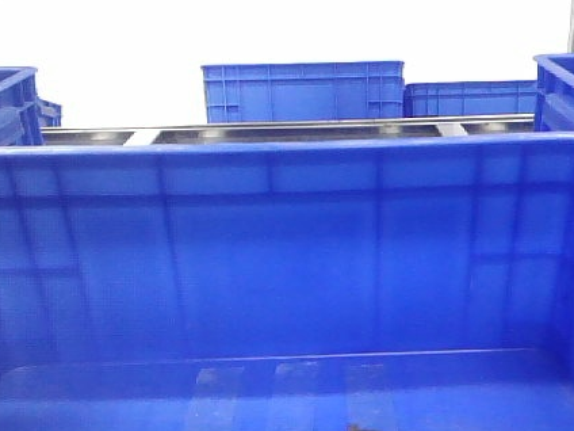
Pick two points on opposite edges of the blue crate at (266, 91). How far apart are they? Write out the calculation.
True span ≈ 32.1 cm
Edges: (207, 94), (403, 89)
Apparent span = √((403 − 207)² + (94 − 89)²) = 196 px
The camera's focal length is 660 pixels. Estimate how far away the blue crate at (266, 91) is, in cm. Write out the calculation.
Depth = focal length × true span ÷ apparent span = 660 × 32.1 ÷ 196 = 108.1 cm
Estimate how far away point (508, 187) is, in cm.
41.4
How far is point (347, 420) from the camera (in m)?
0.407
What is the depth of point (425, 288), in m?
0.445
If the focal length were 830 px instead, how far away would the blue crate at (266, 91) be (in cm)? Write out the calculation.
Depth = focal length × true span ÷ apparent span = 830 × 32.1 ÷ 196 = 135.9 cm
